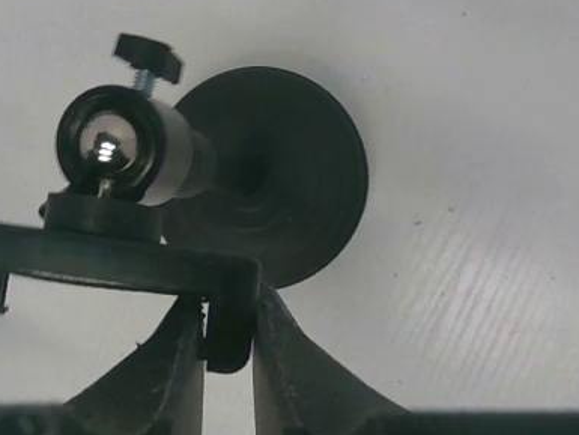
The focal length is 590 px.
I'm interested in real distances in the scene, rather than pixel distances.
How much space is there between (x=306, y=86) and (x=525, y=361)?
167 millimetres

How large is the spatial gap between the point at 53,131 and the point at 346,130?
6.50 inches

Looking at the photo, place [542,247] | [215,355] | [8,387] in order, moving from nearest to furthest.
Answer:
[215,355]
[542,247]
[8,387]

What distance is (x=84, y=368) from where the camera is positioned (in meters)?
0.320

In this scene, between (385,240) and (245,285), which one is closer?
(245,285)

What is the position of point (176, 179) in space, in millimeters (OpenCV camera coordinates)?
(-29, -10, 150)

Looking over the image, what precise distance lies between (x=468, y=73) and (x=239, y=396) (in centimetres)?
19.8

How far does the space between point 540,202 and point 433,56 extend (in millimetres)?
85

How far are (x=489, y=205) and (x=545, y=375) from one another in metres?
0.083

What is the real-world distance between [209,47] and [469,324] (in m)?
0.192

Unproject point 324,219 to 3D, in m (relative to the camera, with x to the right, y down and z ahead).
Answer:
(0.016, 0.001, 0.288)

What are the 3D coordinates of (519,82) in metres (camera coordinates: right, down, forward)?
(0.107, -0.063, 0.286)

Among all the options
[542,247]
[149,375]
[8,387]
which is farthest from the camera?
[8,387]

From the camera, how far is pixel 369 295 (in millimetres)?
296

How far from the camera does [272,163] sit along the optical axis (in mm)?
288

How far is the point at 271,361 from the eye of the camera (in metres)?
0.096

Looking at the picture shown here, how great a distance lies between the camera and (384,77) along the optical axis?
295mm

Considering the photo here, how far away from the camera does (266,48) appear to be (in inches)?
11.98

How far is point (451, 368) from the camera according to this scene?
0.950ft

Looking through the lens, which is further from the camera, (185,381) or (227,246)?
(227,246)

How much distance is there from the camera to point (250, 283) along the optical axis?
0.126 m

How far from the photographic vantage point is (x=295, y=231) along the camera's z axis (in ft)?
0.945

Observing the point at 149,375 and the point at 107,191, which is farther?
the point at 107,191
